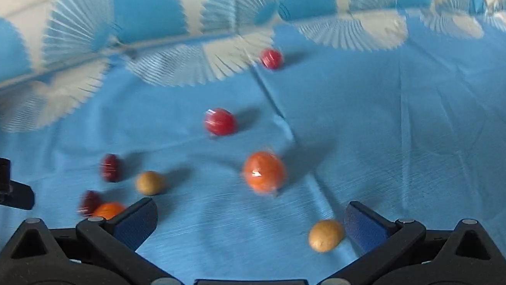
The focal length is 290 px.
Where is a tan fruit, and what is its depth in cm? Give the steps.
Pixel: (326, 235)
Edges: (313, 250), (337, 221)
Span in the image = √((337 - 313)² + (250 - 221)²) = 38 px
True span ≈ 2.9 cm
Depth = focal length × true span / span in the image = 290 × 2.9 / 38 = 22.1 cm
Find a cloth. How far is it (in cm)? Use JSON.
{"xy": [409, 127], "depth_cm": 30.8}
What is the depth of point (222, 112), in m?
0.31
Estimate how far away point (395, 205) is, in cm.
23.7
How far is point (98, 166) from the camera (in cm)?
29.6
